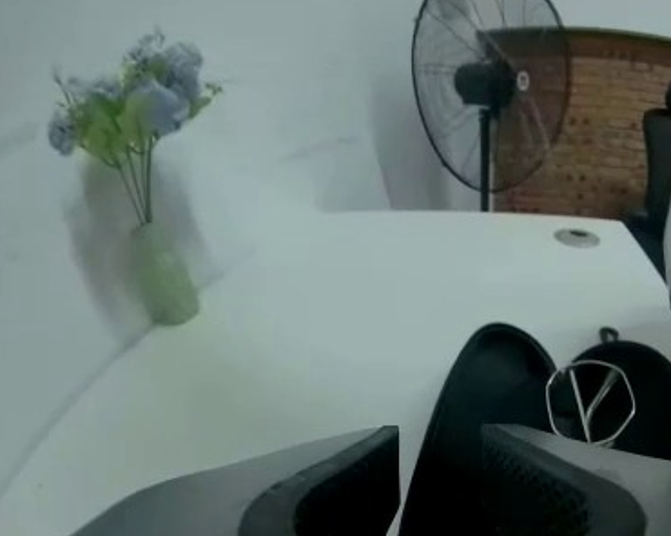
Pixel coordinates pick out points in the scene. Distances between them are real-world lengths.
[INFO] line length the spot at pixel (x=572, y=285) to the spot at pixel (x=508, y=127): 90 cm
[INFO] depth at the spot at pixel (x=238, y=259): 48 cm
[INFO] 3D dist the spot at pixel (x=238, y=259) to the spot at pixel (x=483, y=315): 40 cm
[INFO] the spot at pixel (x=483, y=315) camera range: 22 cm
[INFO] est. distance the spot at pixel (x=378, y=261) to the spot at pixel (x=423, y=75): 57 cm
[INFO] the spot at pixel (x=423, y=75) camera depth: 61 cm
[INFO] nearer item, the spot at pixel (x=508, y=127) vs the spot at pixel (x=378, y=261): the spot at pixel (x=378, y=261)
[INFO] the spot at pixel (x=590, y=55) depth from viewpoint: 84 cm
